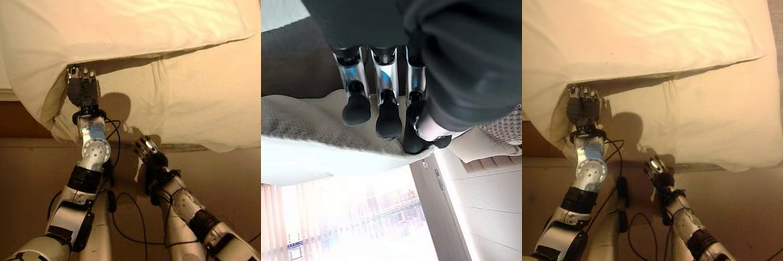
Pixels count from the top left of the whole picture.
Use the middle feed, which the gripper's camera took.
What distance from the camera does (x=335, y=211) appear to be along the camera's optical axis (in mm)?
1610

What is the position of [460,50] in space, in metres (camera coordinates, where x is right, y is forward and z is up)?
(0.025, 0.064, 0.029)

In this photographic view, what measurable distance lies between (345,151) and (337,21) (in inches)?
4.74

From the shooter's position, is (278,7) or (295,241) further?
(295,241)

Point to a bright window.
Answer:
(364,218)

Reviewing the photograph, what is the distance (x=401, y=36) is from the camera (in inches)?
3.21

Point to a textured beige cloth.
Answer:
[276,120]

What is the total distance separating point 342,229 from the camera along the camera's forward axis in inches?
61.97

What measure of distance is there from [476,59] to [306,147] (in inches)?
6.61

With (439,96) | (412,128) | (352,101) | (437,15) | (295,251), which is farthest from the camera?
(295,251)

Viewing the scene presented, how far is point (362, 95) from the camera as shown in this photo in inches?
4.88

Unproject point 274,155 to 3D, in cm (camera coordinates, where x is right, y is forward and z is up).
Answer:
(-13.6, 19.3, -2.9)

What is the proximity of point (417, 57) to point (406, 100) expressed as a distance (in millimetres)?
38

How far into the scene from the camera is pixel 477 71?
6.5 cm

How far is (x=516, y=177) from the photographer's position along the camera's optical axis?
1144mm

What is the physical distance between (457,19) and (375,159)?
0.505 feet

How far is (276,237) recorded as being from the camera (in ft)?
4.524

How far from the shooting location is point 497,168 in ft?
4.060

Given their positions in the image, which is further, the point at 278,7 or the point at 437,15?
the point at 278,7
